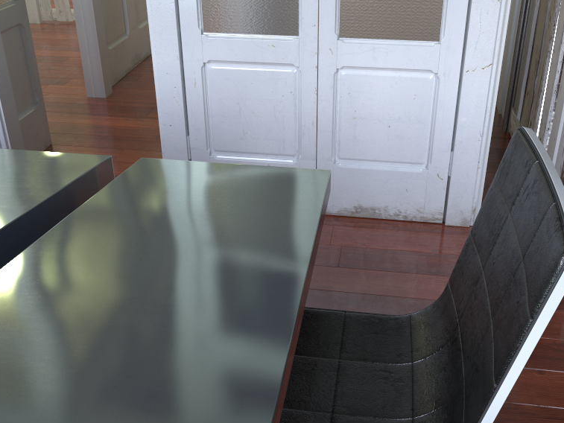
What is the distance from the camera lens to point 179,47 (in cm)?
245

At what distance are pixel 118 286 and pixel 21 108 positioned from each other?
219 cm

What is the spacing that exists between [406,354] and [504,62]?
8.85 feet

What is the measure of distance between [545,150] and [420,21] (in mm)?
1330

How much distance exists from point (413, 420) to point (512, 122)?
2486 mm

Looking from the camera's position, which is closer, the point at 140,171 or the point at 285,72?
the point at 140,171

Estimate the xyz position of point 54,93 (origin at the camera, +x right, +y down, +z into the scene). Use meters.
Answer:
(-1.38, -0.72, 4.01)

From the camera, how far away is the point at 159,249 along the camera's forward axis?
1.29 meters

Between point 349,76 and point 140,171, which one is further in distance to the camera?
point 349,76

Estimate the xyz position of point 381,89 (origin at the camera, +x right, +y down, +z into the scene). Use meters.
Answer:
(0.37, -0.45, 2.41)

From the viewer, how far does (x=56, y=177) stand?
1.57 meters

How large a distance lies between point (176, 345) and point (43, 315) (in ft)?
0.80

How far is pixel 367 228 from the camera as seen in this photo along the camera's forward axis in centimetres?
261

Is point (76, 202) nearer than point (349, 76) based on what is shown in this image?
Yes

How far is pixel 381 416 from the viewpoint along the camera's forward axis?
46.8 inches

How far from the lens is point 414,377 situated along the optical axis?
4.12ft

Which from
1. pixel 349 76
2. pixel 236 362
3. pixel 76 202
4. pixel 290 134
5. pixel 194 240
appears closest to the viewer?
pixel 236 362

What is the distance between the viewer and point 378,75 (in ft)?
7.83

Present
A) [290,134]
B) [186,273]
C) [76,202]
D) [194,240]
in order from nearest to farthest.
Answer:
[186,273], [194,240], [76,202], [290,134]

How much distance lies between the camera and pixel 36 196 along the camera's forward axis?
4.87ft

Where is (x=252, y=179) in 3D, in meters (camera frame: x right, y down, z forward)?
(-0.07, -0.07, 1.55)

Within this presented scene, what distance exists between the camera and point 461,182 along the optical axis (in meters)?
2.52

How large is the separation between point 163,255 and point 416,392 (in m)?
0.54
